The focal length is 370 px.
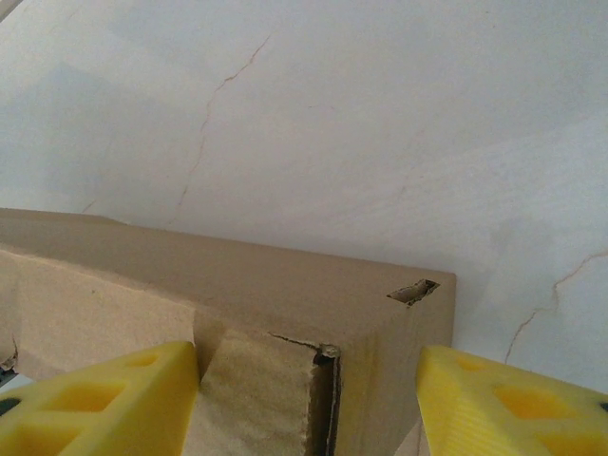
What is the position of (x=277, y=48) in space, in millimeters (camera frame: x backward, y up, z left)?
(-268, 129, 17)

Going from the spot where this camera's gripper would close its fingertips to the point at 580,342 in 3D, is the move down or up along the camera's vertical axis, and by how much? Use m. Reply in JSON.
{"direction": "down", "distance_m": 0.021}

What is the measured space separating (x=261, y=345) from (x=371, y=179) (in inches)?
6.56

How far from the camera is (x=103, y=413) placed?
0.061 m

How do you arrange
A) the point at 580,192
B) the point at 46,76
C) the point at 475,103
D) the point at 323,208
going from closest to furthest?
the point at 580,192, the point at 475,103, the point at 323,208, the point at 46,76

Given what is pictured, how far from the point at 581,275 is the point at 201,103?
279 mm

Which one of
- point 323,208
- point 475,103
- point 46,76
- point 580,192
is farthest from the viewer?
point 46,76

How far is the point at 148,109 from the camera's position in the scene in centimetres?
33.5

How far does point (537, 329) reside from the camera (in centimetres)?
18.6

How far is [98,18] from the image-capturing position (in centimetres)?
37.7

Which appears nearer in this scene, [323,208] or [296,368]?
[296,368]

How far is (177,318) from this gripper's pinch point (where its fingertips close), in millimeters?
36

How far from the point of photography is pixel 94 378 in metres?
0.072

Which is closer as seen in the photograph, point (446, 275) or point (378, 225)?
point (446, 275)

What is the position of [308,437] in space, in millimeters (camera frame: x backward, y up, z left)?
(-78, -44, -1)

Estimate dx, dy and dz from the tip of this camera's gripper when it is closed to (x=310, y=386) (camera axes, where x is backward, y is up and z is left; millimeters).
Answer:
(18, 1, 0)

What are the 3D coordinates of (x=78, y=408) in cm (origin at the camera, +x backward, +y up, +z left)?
(-7.1, -3.5, 4.3)

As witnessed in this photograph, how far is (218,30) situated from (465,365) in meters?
0.304

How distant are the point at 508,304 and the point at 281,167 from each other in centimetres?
16.3

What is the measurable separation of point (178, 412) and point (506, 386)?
0.069 m

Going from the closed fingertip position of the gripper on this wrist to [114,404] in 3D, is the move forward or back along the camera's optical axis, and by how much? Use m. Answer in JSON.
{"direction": "back", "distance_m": 0.031}

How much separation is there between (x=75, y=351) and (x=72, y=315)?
1.2cm

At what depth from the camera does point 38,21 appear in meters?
0.437

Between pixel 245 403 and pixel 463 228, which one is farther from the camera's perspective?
pixel 463 228

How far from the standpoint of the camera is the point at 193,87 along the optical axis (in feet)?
1.012

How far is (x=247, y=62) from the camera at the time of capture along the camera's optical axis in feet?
0.922

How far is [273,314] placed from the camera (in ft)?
0.310
